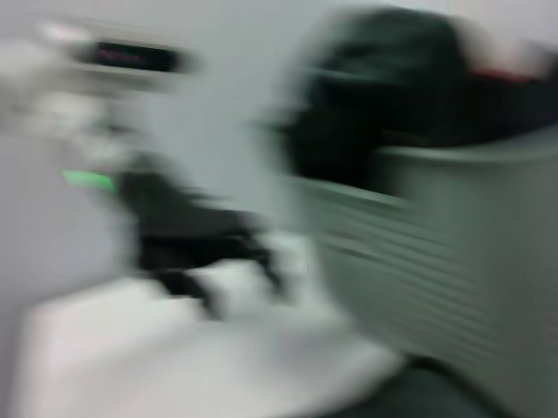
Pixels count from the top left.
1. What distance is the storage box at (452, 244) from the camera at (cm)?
About 33.2 centimeters.
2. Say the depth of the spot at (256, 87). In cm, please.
About 77.4 centimeters.
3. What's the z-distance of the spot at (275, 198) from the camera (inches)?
About 32.8 inches.
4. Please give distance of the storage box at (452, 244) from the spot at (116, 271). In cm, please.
About 55.0 centimeters.
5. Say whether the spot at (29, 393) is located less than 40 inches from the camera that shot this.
Yes.
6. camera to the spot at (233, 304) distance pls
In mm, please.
About 601 millimeters.
